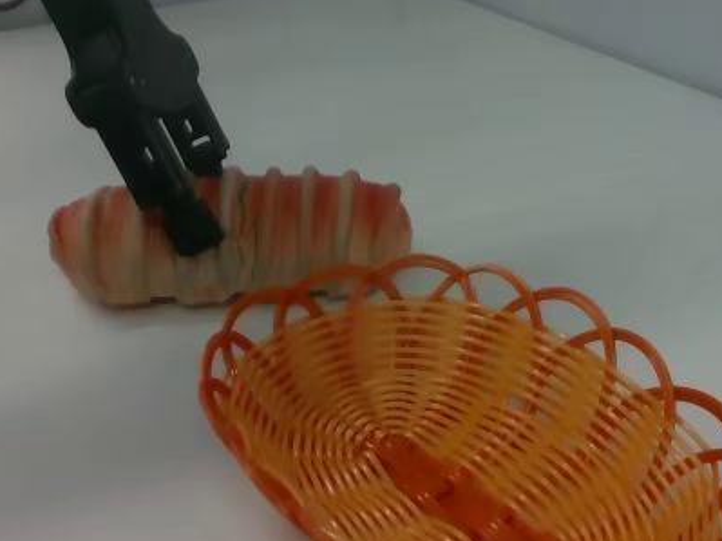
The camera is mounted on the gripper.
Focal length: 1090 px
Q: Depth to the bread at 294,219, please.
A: 44.2 centimetres
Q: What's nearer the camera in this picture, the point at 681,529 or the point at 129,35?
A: the point at 681,529
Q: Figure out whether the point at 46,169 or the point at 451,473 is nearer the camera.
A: the point at 451,473
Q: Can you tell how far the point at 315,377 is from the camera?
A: 36.3 centimetres
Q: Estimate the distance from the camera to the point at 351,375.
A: 36.7 centimetres
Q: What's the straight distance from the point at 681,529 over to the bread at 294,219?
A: 20.8 centimetres
